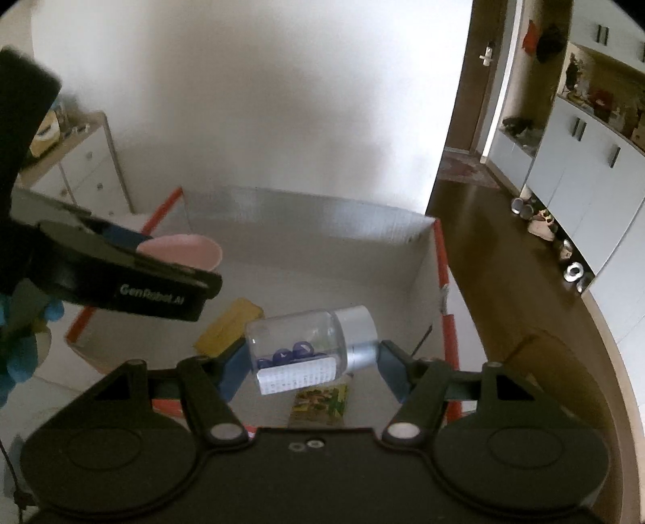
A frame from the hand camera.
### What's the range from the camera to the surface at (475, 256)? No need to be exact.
1.54 m.

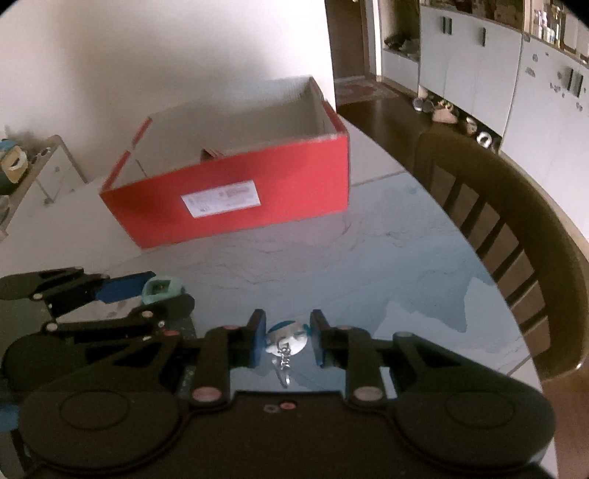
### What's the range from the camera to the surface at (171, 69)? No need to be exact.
0.86 m.

